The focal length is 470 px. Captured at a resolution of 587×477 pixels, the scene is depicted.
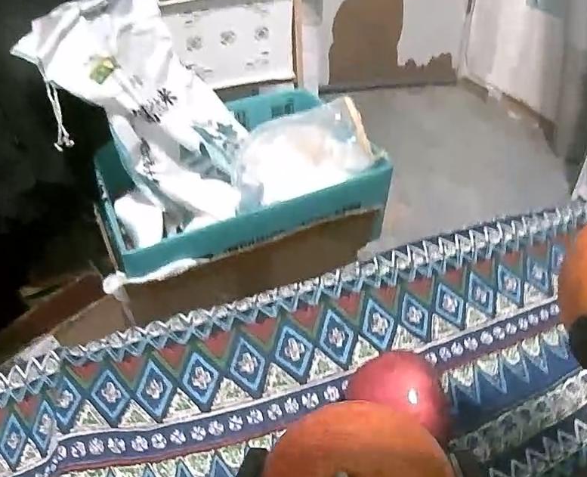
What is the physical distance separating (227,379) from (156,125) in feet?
1.050

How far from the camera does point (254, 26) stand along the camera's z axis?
690mm

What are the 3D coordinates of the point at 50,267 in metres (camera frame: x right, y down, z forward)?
(-0.448, 0.030, 0.774)

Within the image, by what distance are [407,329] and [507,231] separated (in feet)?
0.539

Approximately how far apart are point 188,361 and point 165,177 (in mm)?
285

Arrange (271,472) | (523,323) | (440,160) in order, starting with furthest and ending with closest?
(440,160) > (523,323) > (271,472)

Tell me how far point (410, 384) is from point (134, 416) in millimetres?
191

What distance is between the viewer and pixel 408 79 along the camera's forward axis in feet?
5.847

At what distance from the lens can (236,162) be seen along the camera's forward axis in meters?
0.574

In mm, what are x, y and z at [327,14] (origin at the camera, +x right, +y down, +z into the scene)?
(93, -804, 1516)

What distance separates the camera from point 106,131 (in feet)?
2.046

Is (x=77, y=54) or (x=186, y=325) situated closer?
(x=186, y=325)

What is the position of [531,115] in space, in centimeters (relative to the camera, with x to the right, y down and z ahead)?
(88.7, -52.1, 159.3)

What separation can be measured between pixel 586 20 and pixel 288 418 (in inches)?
58.47

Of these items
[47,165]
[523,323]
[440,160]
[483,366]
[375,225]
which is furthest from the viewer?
[440,160]

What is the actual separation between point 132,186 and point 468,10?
1.621 metres

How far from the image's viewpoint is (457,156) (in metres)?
1.344

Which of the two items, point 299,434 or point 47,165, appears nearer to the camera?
point 299,434

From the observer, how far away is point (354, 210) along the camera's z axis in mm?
583

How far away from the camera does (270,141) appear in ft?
1.877

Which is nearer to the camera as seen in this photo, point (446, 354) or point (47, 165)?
point (446, 354)

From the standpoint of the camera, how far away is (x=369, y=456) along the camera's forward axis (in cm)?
8.1

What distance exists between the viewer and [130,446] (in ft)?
0.907
